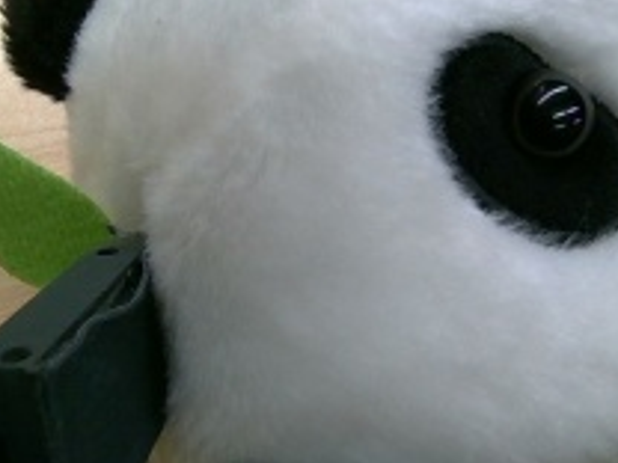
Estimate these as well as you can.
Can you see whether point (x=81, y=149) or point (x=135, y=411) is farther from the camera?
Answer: point (x=81, y=149)
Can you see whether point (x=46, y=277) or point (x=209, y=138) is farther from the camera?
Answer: point (x=46, y=277)
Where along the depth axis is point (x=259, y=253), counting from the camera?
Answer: ~7.7 cm
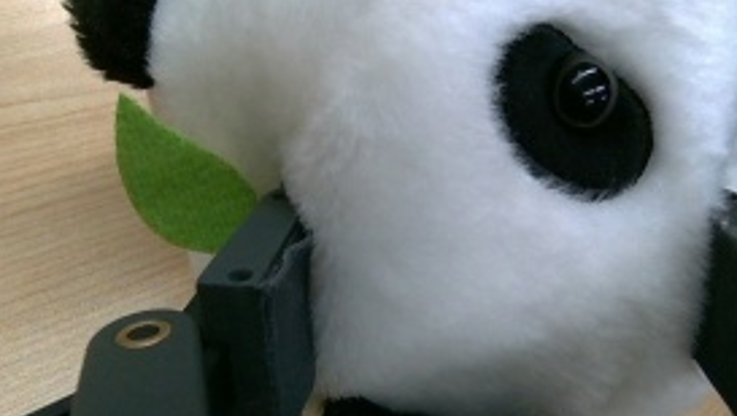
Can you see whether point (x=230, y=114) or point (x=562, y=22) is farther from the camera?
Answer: point (x=230, y=114)
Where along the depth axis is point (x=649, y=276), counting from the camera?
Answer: ~7.5 cm
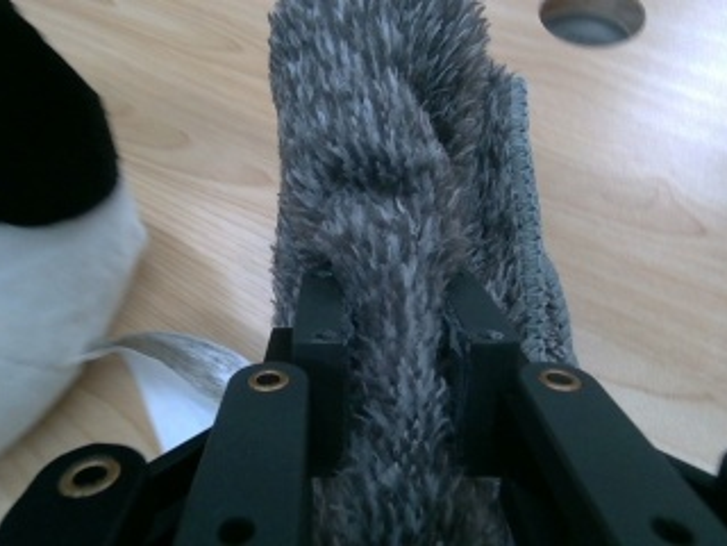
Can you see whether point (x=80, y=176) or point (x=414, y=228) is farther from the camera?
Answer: point (x=80, y=176)
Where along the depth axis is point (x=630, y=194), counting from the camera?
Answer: ~20.0 cm
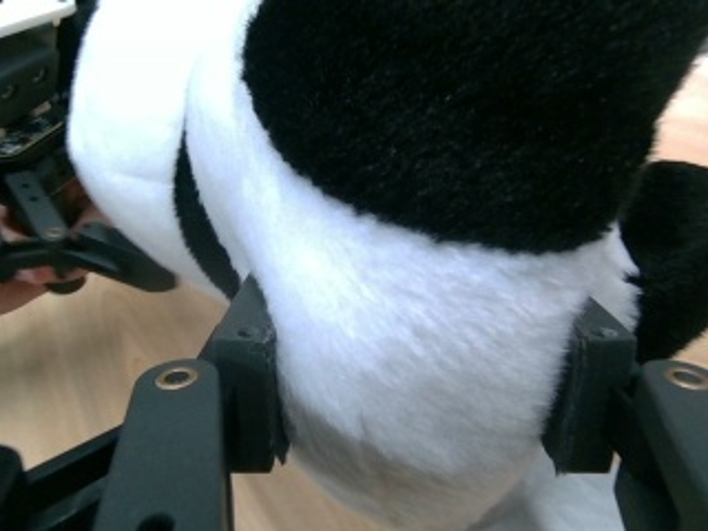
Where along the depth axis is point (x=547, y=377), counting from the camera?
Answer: ~7.4 cm
